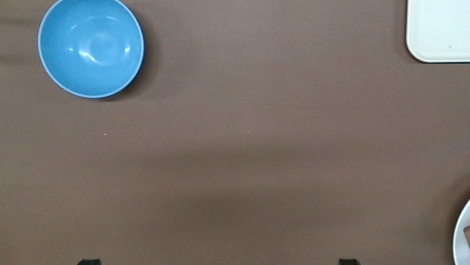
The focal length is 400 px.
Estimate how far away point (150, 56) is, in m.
0.557
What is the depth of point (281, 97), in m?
0.566
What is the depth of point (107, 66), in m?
0.545
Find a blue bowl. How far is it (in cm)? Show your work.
Position in the image: (91, 42)
Edge pixels: (38, 44), (143, 44)
Span in the image = 143 - 38 = 105 px
Physical span ≈ 12.9 cm
Distance from the camera = focal length × physical span / span in the image = 400 × 12.9 / 105 = 49.1 cm
